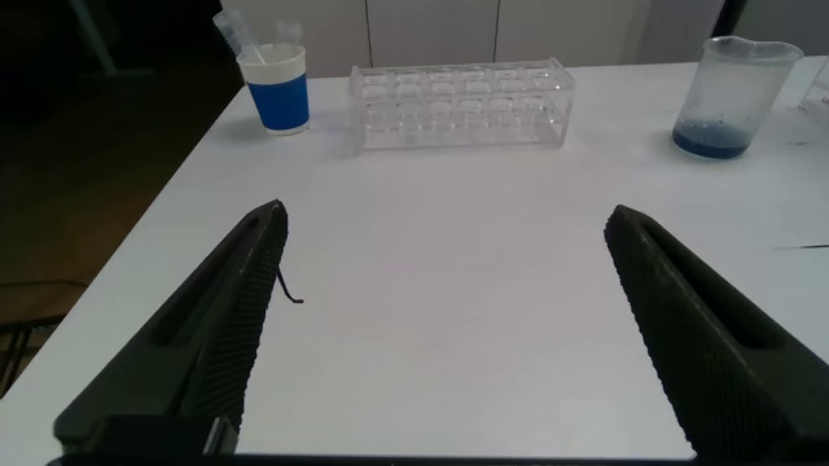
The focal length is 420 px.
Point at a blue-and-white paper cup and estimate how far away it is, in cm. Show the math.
Position in the image: (275, 78)
Edges: (270, 44), (276, 133)
Size in pixels = √((276 - 270)² + (133 - 44)²) = 89 px
Actual size ≈ 10.6 cm
Distance = focal length × actual size / size in pixels = 420 × 10.6 / 89 = 50.0 cm
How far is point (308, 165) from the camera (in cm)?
46.5
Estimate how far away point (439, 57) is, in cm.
132.2
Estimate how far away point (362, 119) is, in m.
0.459
